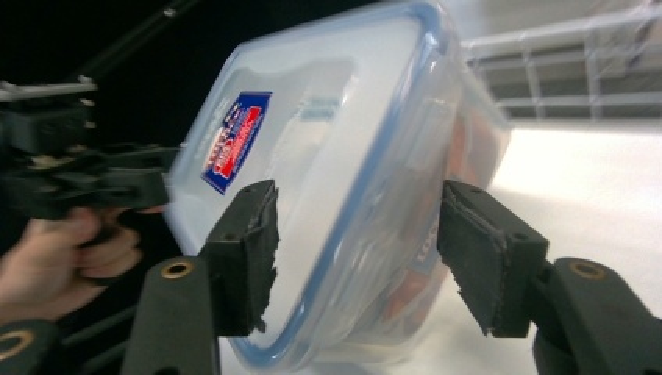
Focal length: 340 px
<question>Compute the depth of the surface at <138, 102> in camera coordinates. (Unit: cm) Tell me briefly.</question>
<answer>About 106.7 cm.</answer>
<question>Can you tell me which is farther away, the surface at <174, 325> or the surface at <36, 61>? Answer in a sentence.</question>
<answer>The surface at <36, 61> is further.</answer>
<question>Which one is less deep in the scene, the surface at <19, 122> or the surface at <166, 116>? Tell me briefly.</question>
<answer>The surface at <19, 122>, it seems.</answer>
<question>What is the distance between the camera and the surface at <166, 55> (cm)? Tell me briefly.</question>
<answer>About 107.3 cm from the camera.</answer>
